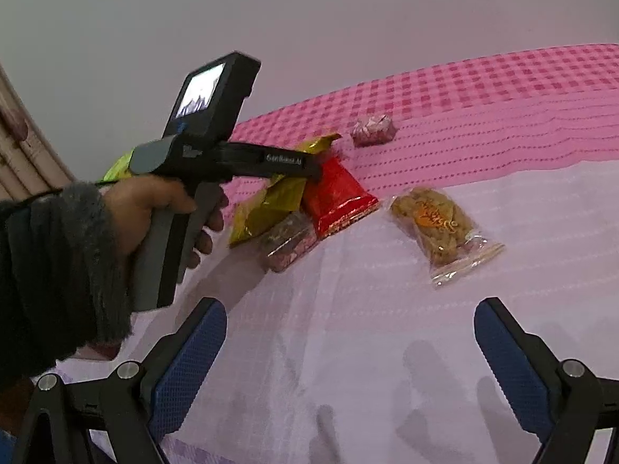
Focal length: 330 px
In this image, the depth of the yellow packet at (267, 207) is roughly thirteen inches.
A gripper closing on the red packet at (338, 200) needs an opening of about two inches.
